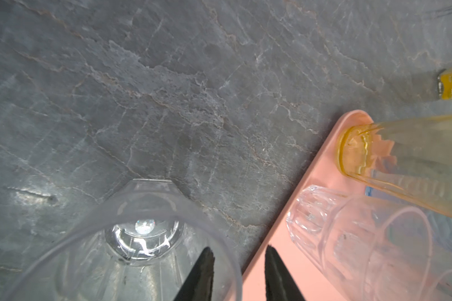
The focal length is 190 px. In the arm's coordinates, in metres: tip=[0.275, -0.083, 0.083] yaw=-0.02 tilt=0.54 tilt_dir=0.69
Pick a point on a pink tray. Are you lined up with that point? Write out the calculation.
Pink tray: pixel (323, 297)
Spot straight below the gripper: (200, 198)
Gap right in the image ≈ 0.152 m
Gap up in the image ≈ -0.146 m
Image right, in the arm's axes = (cos(yaw), sin(yaw)) = (cos(-0.02), sin(-0.02)) = (1.000, -0.020)
Image up, in the arm's axes = (-sin(yaw), cos(yaw)) = (0.020, 1.000)
Move = gap right · image right + gap up · image up = 0.152 · (1.000, -0.020) + (-0.146) · (0.020, 1.000) = (0.149, -0.149) m
New position = tip + move = (0.275, -0.083) + (0.149, -0.149) = (0.424, -0.232) m
Length of the move = √(0.149² + (-0.149)²) = 0.211 m
Lined up (within 0.02 m)? 0.211 ≥ 0.02, so no
